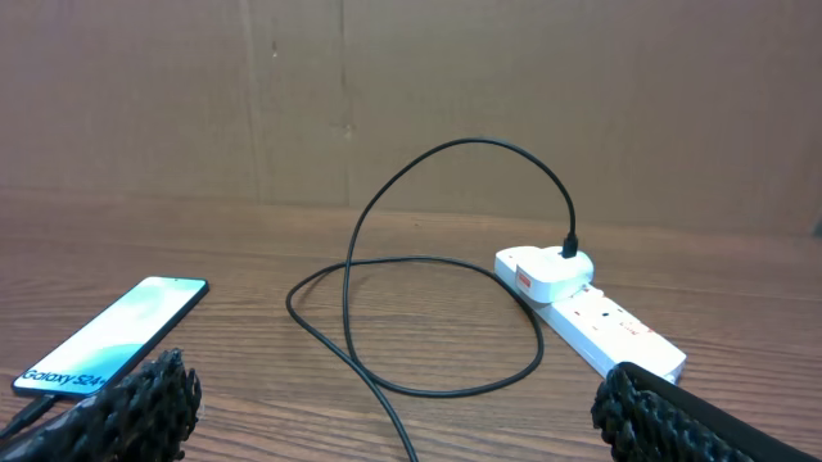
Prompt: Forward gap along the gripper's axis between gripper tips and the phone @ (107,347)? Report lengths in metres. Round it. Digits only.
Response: 0.21

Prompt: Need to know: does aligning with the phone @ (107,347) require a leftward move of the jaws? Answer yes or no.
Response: yes

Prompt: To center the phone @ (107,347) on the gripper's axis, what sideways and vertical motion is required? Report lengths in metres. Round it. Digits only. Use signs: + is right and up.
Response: (-0.26, -0.17)

